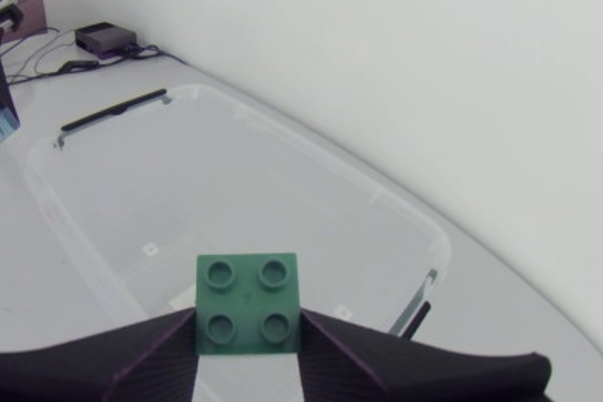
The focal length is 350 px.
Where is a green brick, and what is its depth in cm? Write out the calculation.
Position in the image: (247, 304)
Opposite edges: (197, 303), (298, 303)
Size in pixels = 298 - 197 = 101 px
Physical size ~ 3.0 cm
Distance = focal length * physical size / size in pixels = 350 * 3.0 / 101 = 10.4 cm
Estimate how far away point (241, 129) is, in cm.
30.8
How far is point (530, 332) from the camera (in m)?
0.36
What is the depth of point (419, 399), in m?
0.04
